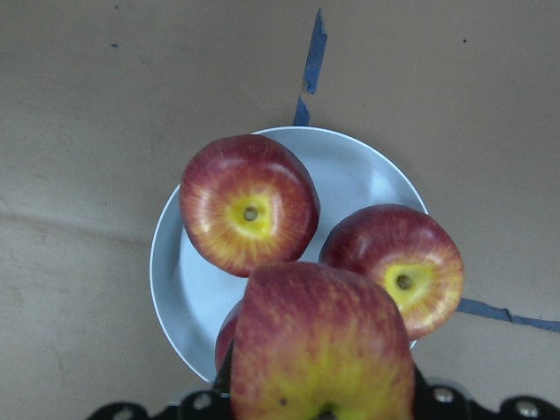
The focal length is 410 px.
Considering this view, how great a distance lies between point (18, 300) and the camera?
0.28 metres

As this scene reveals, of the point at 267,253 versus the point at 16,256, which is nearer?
the point at 267,253

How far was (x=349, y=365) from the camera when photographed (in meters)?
0.11

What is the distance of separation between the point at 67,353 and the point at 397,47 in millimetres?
302

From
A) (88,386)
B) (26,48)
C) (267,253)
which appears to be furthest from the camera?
(88,386)

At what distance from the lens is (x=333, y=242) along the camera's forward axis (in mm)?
229

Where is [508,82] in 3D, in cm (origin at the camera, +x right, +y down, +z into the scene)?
(15.0, -8.4, 26.6)

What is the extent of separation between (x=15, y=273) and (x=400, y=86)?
285mm

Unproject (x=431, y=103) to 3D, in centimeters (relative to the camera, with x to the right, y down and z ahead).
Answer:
(9.9, -7.0, 26.7)

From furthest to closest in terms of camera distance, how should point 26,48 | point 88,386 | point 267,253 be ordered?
point 88,386
point 26,48
point 267,253

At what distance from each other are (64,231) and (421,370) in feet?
0.86

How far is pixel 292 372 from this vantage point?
0.11 meters

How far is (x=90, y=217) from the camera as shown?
0.27 meters

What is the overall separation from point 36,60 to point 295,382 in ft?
0.86

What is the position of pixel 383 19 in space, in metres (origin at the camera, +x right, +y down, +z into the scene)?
(0.067, -0.123, 0.261)

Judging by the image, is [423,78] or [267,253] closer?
[267,253]

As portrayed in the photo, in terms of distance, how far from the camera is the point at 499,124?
0.881 feet

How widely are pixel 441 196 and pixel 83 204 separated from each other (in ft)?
0.78

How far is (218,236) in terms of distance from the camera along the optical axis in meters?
0.20

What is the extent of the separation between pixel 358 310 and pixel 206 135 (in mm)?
180

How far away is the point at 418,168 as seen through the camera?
0.27 m

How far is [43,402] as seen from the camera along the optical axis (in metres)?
0.29

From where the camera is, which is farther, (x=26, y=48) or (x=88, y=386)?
(x=88, y=386)
